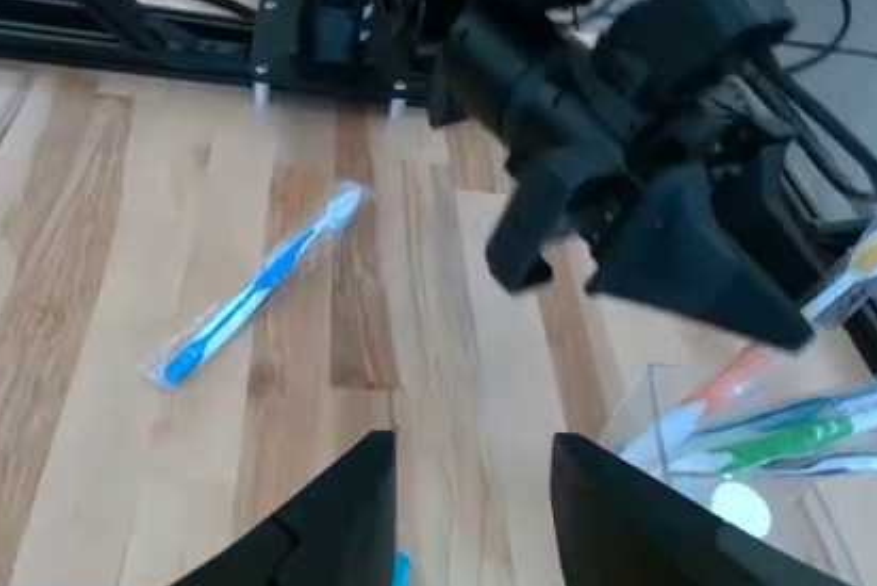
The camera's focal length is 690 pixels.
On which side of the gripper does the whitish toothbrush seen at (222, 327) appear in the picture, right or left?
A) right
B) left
B)
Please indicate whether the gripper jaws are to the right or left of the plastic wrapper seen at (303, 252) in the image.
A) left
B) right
B)
